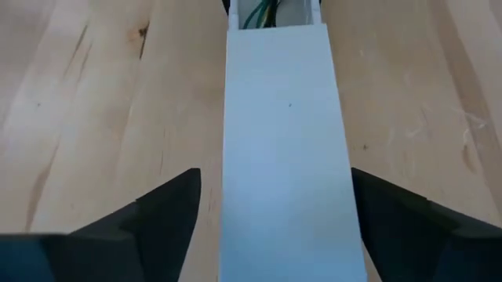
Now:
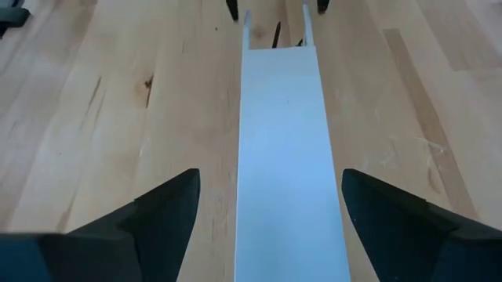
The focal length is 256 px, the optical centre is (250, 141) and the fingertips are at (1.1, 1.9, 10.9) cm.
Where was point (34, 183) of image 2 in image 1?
[10, 136]
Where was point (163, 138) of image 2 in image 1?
[158, 94]
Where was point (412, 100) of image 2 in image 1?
[451, 65]
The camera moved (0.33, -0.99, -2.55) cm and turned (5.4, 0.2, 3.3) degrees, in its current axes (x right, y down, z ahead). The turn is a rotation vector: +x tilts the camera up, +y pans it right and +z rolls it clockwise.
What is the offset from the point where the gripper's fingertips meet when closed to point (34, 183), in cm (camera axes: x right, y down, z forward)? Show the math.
In image 1: (10, 136)
Lens distortion: small
Corrected for the turn = (10, 136) rotated by (-5.4, -0.2, -3.3) degrees = (8, 174)
Shift in x = 8 - 34 = -26 px
Pixels from centre = 8 - 250 = -242 px
Depth = (focal length * move right - pixels from centre * move ahead) / shift = (256 * 0.33 - (-242) * (-2.55)) / (-26) = (84.48 - 617.1) / (-26) = -532.62 / (-26) = 20.5 cm
Right of the camera ~ -17.5 cm
Down from the camera ~ 3.4 cm
From the fingertips = (right, down, depth) - fingertips = (-17.5, 3.4, 20.5) - (1.1, 1.9, 10.9) = (-18.6, 1.5, 9.6) cm
Between the fingers? no
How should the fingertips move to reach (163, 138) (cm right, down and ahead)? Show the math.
In image 1: (158, 94)
Lens distortion: small
Corrected for the turn = (158, 94) rotated by (-5.4, -0.2, -3.3) degrees = (156, 124)
Shift in y = 124 - 138 = -14 px
Pixels from centre = 124 - 141 = -17 px
Depth = (focal length * move down - pixels from centre * move ahead) / shift = (256 * (-0.99) - (-17) * (-2.55)) / (-14) = (-253.44 - 43.35) / (-14) = -296.79 / (-14) = 21.2 cm
Right of the camera = (x - centre x) * depth / focal length = (163 - 250) * 21.2 / 256 = -7.2 cm
Down from the camera = (y - centre y) * depth / focal length = (138 - 141) * 21.2 / 256 = -0.2 cm
From the fingertips = (right, down, depth) - fingertips = (-7.2, -0.2, 21.2) - (1.1, 1.9, 10.9) = (-8.3, -2.1, 10.3) cm
Between the fingers? no
